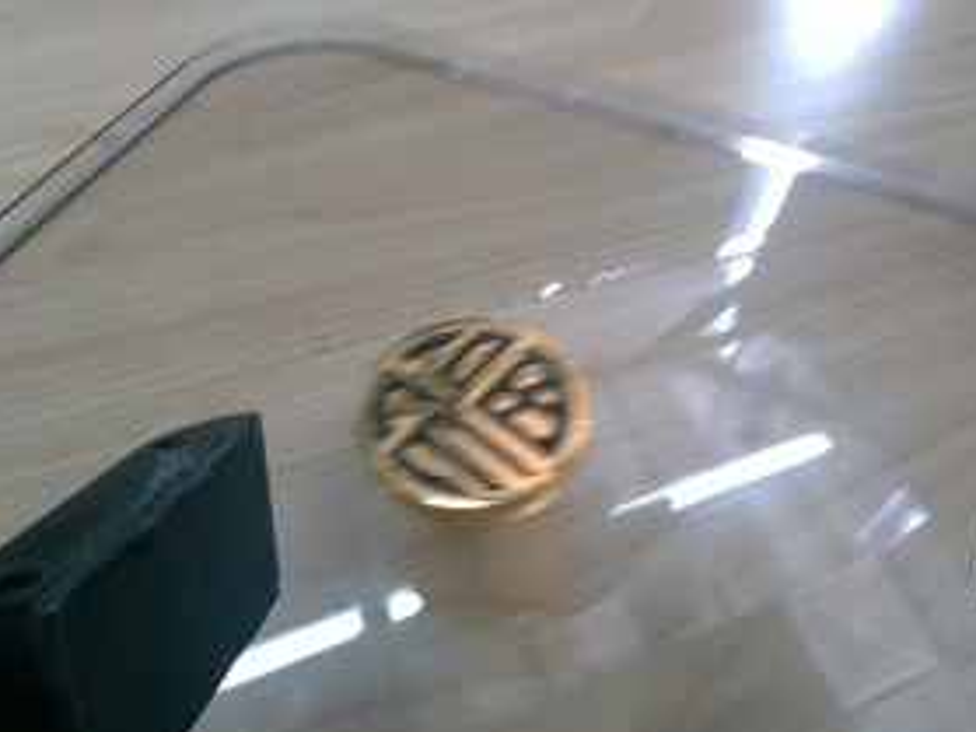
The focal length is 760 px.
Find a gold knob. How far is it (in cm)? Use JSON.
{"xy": [474, 418], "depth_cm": 10.8}
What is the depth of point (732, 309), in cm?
16.7
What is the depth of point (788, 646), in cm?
12.6
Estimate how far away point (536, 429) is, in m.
0.109
